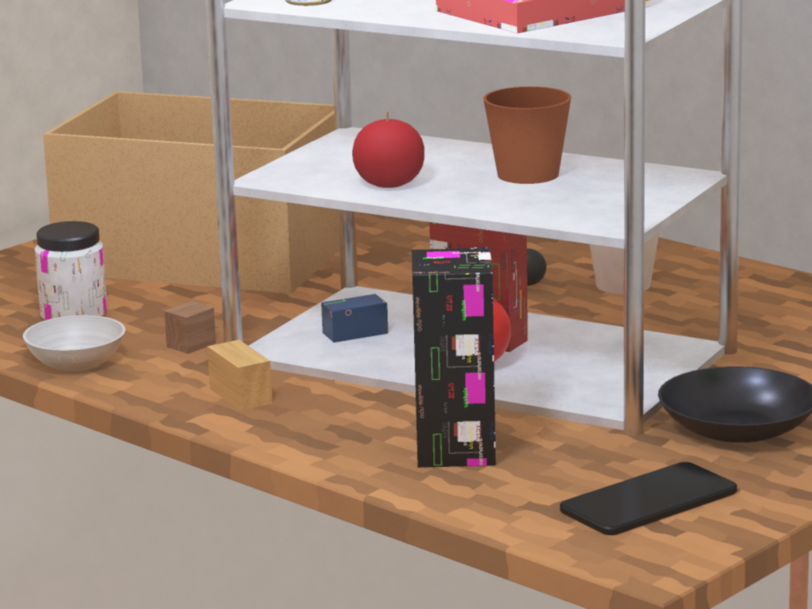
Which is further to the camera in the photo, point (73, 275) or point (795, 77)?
point (795, 77)

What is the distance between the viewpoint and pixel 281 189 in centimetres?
263.0

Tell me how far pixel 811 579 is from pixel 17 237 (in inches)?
99.44

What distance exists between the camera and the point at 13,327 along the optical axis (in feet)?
9.33

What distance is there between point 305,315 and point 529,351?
275 mm

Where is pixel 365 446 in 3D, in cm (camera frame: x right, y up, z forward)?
(-3.9, -13.9, 248.9)

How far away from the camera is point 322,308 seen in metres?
2.76

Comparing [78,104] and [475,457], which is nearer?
[475,457]

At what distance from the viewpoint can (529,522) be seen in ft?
7.58

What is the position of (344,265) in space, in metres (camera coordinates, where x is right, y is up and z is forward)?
(-0.070, 0.045, 2.902)

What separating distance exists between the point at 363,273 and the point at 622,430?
0.56 metres

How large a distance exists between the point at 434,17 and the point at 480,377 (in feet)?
1.22

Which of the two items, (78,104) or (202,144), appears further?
(78,104)

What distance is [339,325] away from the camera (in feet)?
8.98

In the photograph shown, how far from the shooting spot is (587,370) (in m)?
2.64

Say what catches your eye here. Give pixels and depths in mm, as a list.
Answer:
- phone (648, 498): 2334 mm
- box (354, 318): 2740 mm

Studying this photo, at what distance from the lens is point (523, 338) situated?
8.924ft

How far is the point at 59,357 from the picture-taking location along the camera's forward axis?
8.766 ft
